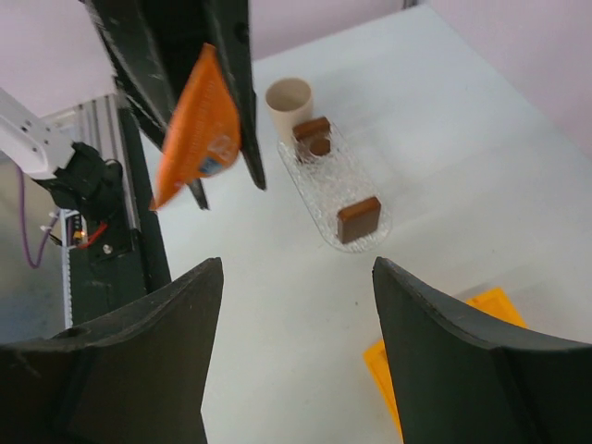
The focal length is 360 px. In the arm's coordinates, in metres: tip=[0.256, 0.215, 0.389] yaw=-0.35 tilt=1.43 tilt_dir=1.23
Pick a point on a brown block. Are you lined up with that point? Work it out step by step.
Brown block: pixel (358, 217)
Where the gripper would land if lowered straight down: (323, 385)
Gap right in the picture: about 0.058 m
Gap up in the picture: about 0.201 m
Picture right, in the arm's axes = (cos(yaw), sin(yaw)) = (cos(-0.35), sin(-0.35)) = (0.939, -0.343)
Picture up, in the arm's axes = (-sin(yaw), cos(yaw)) = (0.343, 0.939)
Move = gap right * picture right + gap up * picture up = 0.058 * (0.939, -0.343) + 0.201 * (0.343, 0.939) = (0.123, 0.169) m
Goal = tip + move = (0.256, 0.215) + (0.123, 0.169) = (0.379, 0.384) m
Distance to move = sqrt(0.123^2 + 0.169^2) = 0.209 m
Lined up (within 0.02 m)? 0.209 >= 0.02, so no
